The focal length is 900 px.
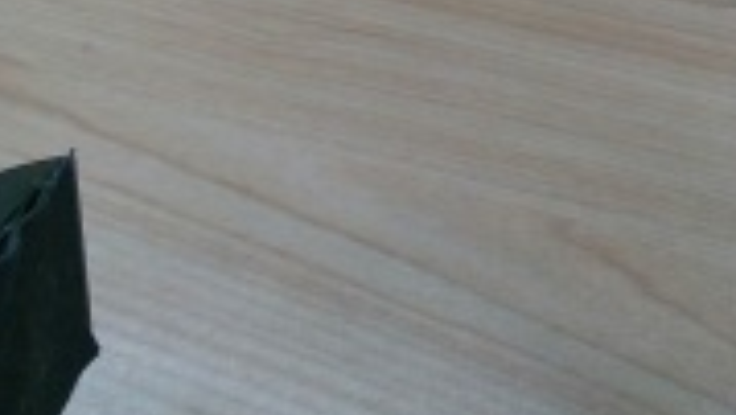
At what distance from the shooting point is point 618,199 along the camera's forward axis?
148 millimetres

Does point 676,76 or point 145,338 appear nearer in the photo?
point 145,338

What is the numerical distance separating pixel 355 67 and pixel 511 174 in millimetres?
34

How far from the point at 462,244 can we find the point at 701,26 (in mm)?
64

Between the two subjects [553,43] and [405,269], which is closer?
[405,269]

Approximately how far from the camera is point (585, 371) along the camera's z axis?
0.134 metres

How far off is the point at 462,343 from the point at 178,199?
52mm

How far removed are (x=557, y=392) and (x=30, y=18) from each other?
4.55 inches

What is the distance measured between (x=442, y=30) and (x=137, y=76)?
0.184 feet

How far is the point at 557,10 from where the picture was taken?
0.544 ft

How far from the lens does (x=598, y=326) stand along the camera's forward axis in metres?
0.137

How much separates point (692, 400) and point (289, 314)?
0.199 ft

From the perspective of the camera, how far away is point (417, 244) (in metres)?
0.144

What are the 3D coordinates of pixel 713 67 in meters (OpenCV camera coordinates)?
(0.062, -0.025, 0.160)

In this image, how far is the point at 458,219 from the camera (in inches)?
5.74

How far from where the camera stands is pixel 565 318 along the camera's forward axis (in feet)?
0.453

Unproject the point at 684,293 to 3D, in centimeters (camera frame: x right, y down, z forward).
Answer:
(4.9, 1.3, 14.0)

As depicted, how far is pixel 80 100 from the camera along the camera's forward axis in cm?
15.7

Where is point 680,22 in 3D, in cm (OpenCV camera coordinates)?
(5.8, -3.4, 16.4)

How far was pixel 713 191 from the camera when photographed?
148 mm
